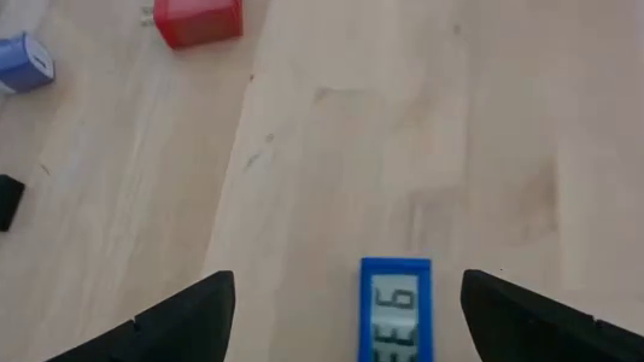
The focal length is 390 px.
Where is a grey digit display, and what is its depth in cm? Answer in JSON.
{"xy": [394, 287], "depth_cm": 19.3}
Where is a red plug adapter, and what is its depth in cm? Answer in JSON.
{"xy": [193, 22], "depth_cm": 26.5}
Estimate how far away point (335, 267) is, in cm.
21.5
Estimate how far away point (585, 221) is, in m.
0.202
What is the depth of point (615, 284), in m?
0.189
